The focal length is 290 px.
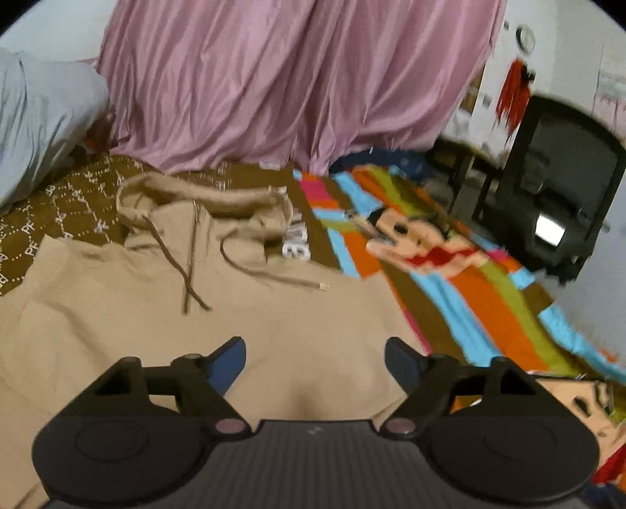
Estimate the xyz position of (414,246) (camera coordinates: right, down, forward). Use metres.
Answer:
(0.235, -0.062, 0.669)

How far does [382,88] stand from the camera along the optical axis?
43.46 inches

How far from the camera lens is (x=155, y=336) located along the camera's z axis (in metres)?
0.268

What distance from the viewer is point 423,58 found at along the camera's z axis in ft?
3.456

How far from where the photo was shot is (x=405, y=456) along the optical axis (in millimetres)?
48

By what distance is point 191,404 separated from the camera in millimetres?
68

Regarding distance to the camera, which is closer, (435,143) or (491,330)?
(491,330)

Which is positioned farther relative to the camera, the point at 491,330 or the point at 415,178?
the point at 415,178

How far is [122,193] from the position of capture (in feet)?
1.178

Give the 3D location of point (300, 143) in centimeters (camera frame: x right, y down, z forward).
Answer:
(-6.8, -53.9, 113.5)

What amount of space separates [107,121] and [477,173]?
162.0 cm

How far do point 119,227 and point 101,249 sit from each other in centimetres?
7.6

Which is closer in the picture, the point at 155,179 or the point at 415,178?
the point at 155,179

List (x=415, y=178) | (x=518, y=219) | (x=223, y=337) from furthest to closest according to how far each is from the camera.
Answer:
1. (x=415, y=178)
2. (x=518, y=219)
3. (x=223, y=337)

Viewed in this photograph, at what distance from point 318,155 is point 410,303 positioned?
0.913 m

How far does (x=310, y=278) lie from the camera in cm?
44.3

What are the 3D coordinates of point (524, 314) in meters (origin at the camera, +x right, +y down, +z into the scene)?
(0.405, 0.082, 0.455)

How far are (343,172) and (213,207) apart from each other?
73.8 centimetres

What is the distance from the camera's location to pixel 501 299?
47.9 centimetres

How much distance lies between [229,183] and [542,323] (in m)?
0.805

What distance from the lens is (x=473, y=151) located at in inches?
42.71

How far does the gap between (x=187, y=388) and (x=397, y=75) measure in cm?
141.9

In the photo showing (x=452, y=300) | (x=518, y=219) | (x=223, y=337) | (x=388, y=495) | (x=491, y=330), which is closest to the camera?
(x=388, y=495)
